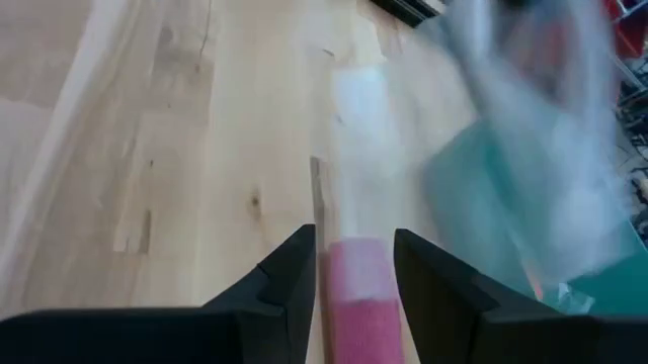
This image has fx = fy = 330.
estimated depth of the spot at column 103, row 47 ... 22.3 centimeters
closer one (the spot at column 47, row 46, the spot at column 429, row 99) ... the spot at column 47, row 46
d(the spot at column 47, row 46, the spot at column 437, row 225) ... 35.5 centimeters
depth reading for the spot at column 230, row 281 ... 20.5 centimeters
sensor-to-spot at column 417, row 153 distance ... 39.6 centimeters
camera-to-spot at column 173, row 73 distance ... 24.6 centimeters
